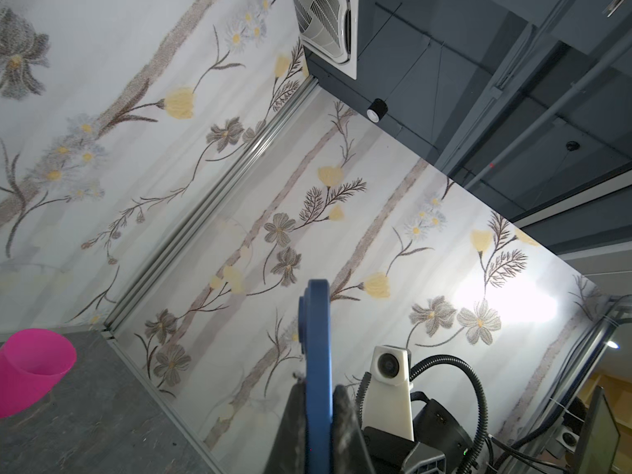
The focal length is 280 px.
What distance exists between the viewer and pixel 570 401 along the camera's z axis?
0.647m

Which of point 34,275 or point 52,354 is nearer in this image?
point 52,354

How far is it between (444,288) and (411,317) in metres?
0.116

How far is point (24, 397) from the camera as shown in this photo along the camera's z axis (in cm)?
36.9

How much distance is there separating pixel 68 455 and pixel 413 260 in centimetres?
81.3

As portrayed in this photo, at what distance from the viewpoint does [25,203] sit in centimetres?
49.3

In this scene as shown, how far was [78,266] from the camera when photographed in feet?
2.143

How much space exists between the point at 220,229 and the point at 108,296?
347 millimetres

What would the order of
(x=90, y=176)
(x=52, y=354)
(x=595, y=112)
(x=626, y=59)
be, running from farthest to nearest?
(x=595, y=112)
(x=626, y=59)
(x=90, y=176)
(x=52, y=354)

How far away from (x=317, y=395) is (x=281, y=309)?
74.6 cm

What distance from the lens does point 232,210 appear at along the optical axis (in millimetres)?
873

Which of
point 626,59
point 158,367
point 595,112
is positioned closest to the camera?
point 158,367

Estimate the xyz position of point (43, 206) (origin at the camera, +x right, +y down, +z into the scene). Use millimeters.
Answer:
(-506, -52, 521)

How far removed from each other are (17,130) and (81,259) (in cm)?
31.5

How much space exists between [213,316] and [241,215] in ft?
0.964

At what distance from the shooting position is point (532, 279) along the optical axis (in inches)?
29.06

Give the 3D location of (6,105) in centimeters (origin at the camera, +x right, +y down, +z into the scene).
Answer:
(-44.2, -17.5, 40.0)

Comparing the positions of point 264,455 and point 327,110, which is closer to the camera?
point 264,455

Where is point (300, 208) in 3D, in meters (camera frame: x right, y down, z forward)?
(-0.044, -0.082, 0.849)

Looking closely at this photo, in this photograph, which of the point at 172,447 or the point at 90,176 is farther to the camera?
the point at 172,447

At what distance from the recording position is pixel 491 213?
782 mm

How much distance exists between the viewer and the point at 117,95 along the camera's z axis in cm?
50.5

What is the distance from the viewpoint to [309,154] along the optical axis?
34.58 inches
